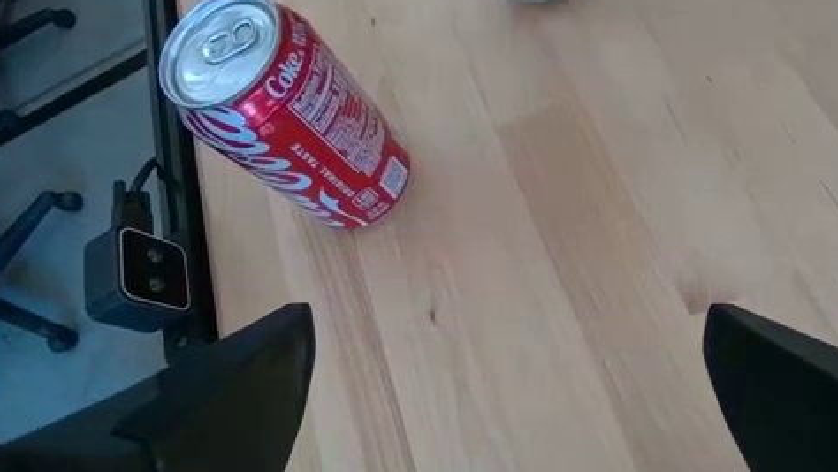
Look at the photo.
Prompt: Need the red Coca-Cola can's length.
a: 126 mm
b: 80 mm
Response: a: 126 mm

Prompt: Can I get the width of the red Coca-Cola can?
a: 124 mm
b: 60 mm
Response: b: 60 mm

